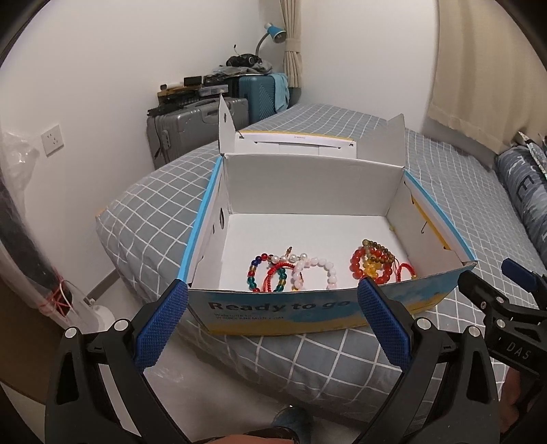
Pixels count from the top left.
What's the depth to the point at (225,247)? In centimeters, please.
32.9 cm
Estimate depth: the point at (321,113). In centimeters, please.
107.6 cm
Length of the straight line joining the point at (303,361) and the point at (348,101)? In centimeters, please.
137.9 cm
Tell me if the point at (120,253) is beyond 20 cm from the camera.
yes
